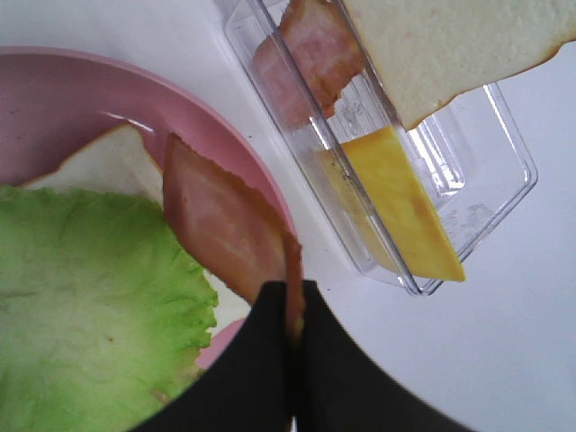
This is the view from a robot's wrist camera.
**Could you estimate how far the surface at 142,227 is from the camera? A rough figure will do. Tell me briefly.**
194 mm.

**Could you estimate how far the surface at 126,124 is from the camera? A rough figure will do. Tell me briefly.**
203 mm.

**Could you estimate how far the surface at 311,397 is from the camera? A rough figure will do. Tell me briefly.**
69 mm.

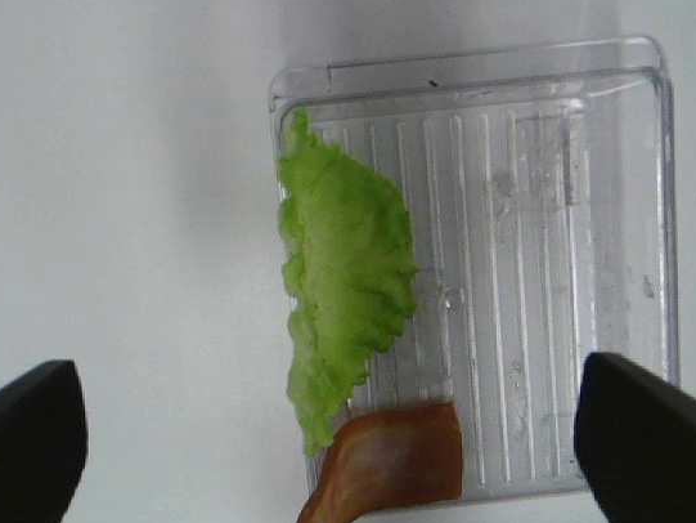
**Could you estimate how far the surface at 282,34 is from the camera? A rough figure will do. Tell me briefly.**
255 mm.

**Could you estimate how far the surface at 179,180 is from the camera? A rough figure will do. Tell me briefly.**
261 mm.

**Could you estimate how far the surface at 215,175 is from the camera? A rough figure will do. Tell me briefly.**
261 mm.

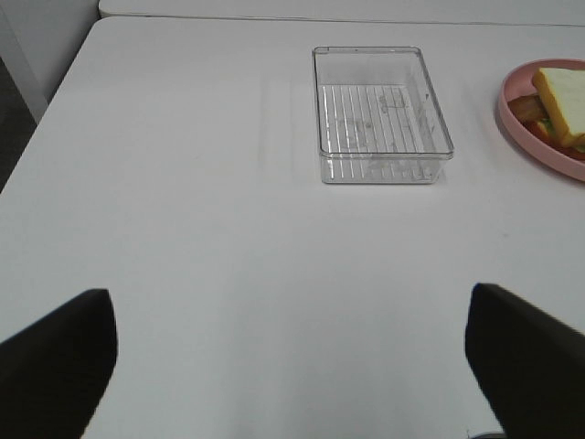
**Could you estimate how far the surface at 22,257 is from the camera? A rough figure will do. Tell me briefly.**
410 mm.

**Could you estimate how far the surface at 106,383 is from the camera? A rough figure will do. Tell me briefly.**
115 mm.

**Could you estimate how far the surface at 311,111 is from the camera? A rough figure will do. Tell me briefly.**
558 mm.

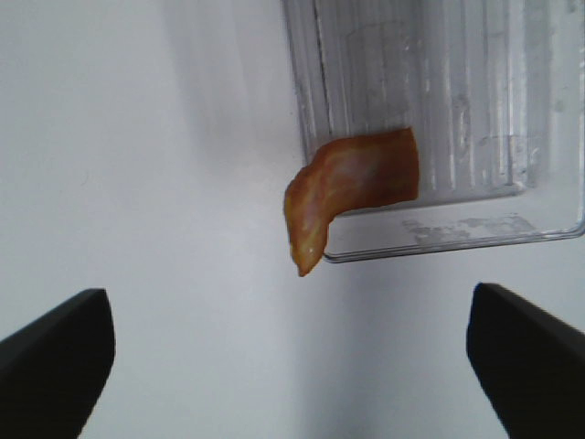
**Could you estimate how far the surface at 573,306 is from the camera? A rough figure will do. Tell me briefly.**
284 mm.

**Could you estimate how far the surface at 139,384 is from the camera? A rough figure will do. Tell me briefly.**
301 mm.

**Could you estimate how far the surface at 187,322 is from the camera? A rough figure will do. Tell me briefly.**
289 mm.

